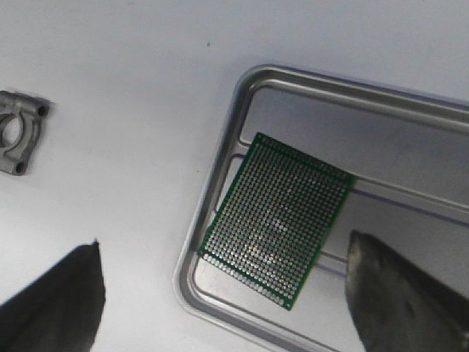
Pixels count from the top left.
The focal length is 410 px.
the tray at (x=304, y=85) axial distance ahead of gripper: 12.5cm.
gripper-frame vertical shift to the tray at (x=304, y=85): 2.8cm up.
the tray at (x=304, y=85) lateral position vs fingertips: 4.5cm to the right.
